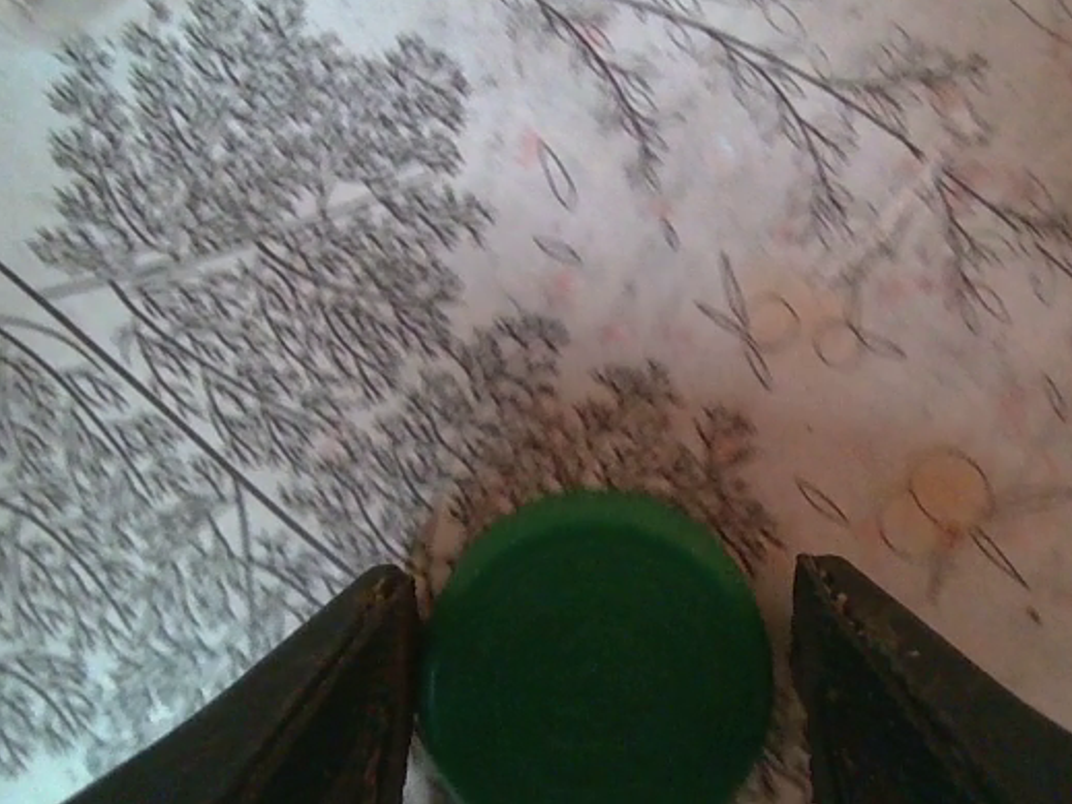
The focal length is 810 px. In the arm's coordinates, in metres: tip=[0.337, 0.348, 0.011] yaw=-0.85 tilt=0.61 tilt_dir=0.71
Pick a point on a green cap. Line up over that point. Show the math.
Green cap: at (595, 656)
Spot straight below the gripper: (610, 601)
Gap right in the picture ≈ -0.001 m
Gap up in the picture ≈ -0.004 m
Picture right, in the arm's axes = (cos(yaw), sin(yaw)) = (cos(-0.85), sin(-0.85)) = (0.660, -0.751)
Picture up, in the arm's axes = (-sin(yaw), cos(yaw)) = (0.751, 0.660)
Move = gap right * picture right + gap up * picture up = -0.001 * (0.660, -0.751) + (-0.004) * (0.751, 0.660) = (-0.004, -0.002) m
Goal = tip + move = (0.337, 0.348) + (-0.004, -0.002) = (0.333, 0.346) m
Length of the move = sqrt((-0.004)^2 + (-0.002)^2) = 0.004 m
Lined up already (within 0.02 m)? 0.004 < 0.02, so yes
